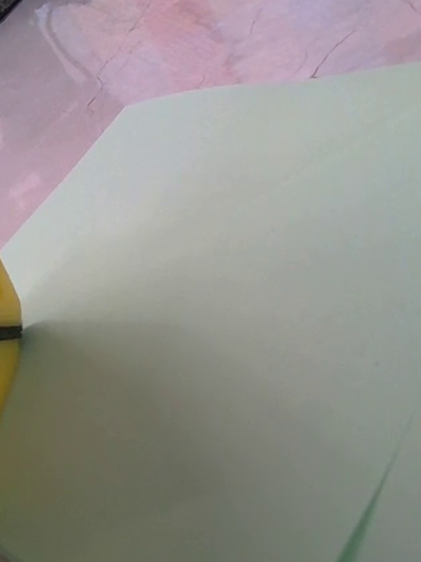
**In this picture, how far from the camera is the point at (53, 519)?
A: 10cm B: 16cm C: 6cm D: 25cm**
C

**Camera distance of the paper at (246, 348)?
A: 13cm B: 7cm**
B

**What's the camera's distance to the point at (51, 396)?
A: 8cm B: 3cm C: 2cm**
A

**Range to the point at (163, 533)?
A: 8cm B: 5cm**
B

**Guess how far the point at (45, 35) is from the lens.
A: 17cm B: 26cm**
B

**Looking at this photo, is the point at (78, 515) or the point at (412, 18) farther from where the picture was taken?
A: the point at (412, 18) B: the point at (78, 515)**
A

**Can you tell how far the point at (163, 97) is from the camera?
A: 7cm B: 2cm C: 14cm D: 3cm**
C

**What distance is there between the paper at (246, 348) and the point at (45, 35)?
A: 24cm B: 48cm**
A

